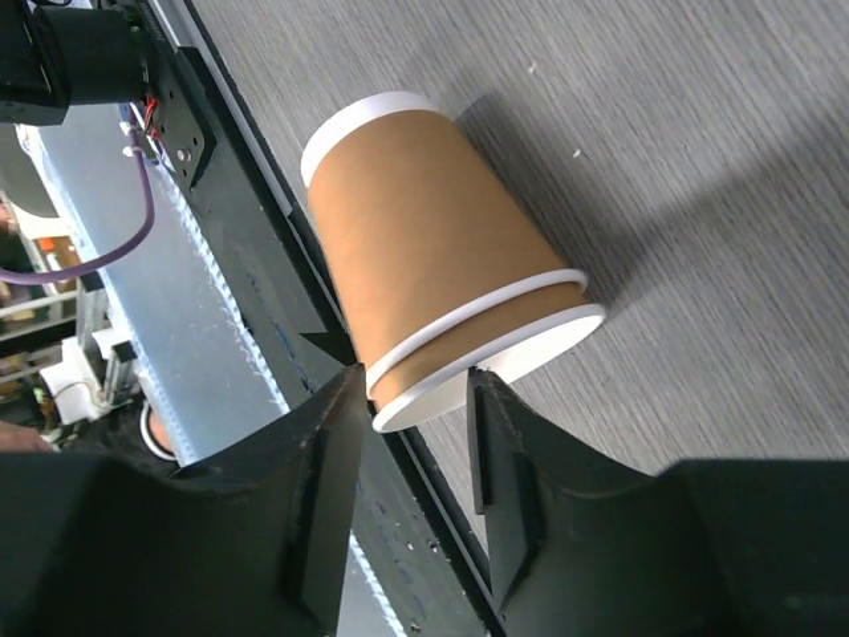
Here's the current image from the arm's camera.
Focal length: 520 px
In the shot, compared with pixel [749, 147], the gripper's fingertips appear lower.
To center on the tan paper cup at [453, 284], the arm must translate right.
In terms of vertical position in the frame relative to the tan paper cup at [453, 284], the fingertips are further down.
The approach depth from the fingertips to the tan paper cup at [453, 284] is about 2 centimeters.
